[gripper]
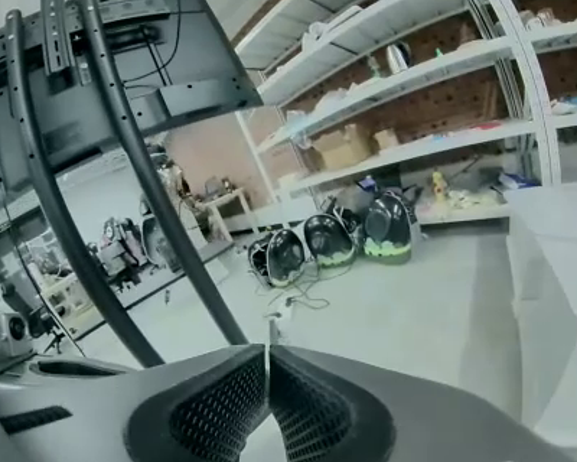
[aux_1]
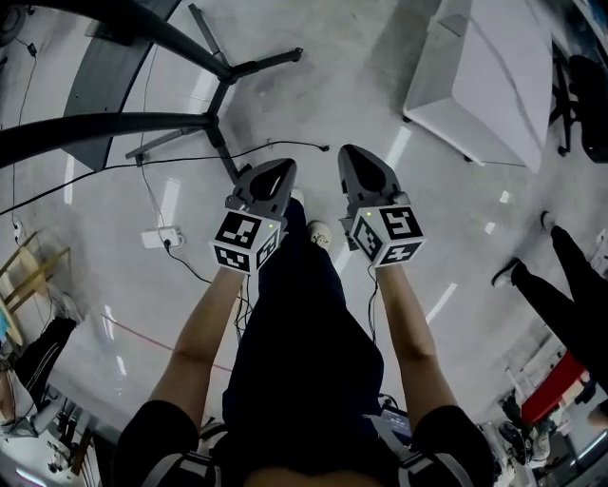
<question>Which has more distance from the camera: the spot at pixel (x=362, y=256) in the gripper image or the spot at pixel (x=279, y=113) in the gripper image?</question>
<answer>The spot at pixel (x=279, y=113) in the gripper image sits farther back.</answer>
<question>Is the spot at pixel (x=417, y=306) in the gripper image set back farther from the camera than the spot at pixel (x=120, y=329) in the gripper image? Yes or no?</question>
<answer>yes</answer>
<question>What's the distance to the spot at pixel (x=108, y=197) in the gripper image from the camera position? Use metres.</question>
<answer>Estimated at 4.09 m.</answer>
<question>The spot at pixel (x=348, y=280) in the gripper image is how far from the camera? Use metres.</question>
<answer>Approximately 1.34 m.</answer>
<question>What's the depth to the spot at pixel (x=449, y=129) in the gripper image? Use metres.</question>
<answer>1.49 m from the camera.</answer>
